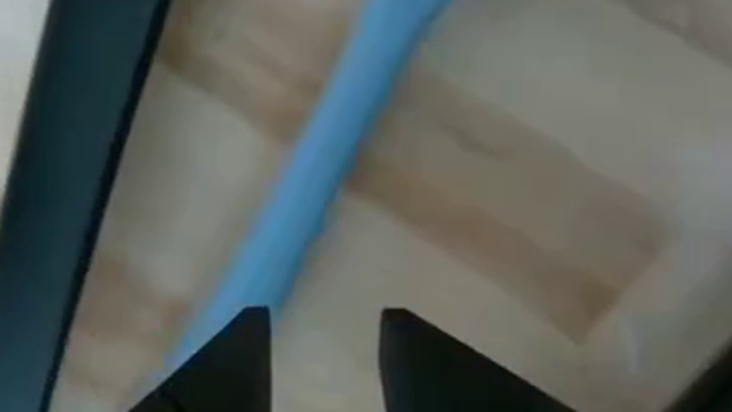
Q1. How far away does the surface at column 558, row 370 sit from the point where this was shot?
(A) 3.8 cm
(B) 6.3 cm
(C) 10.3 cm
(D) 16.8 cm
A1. D

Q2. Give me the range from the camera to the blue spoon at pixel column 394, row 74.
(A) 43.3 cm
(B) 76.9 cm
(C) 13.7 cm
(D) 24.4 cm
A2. C

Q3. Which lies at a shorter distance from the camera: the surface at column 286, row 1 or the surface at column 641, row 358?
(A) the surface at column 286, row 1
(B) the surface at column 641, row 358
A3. A

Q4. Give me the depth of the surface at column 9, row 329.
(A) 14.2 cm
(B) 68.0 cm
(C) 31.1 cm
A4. A

